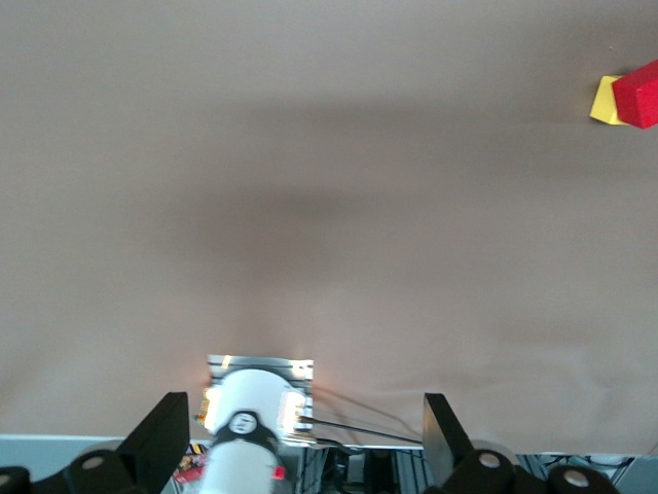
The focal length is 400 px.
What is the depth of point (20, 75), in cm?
49.6
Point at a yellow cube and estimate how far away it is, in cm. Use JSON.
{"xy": [604, 101], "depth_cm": 49.5}
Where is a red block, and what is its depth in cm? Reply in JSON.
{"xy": [640, 93], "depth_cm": 42.3}
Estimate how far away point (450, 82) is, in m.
0.500
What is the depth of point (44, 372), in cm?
77.4
